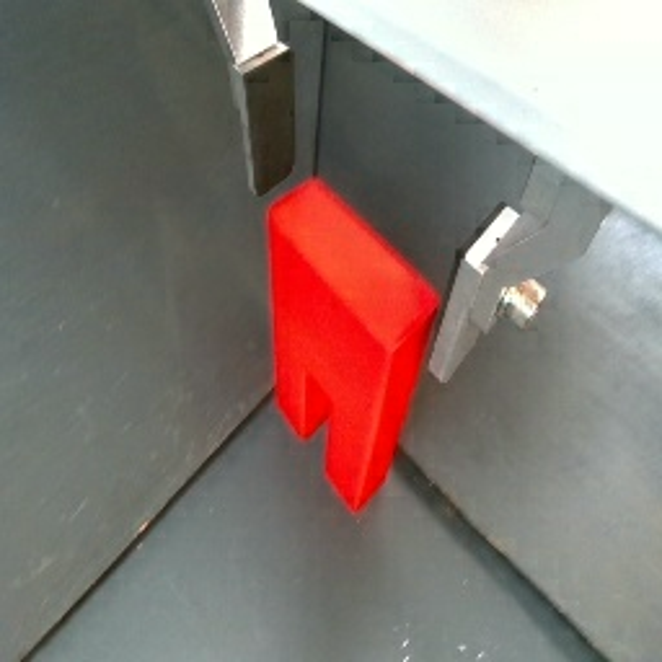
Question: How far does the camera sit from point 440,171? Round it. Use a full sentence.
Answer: From the viewpoint of this photo, point 440,171 is 20 cm away.

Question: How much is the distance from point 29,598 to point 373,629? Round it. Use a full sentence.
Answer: The estimated distance from point 373,629 to point 29,598 is 14 cm.

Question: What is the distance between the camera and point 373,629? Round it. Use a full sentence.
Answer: Point 373,629 lies at roughly 18 cm from the camera.

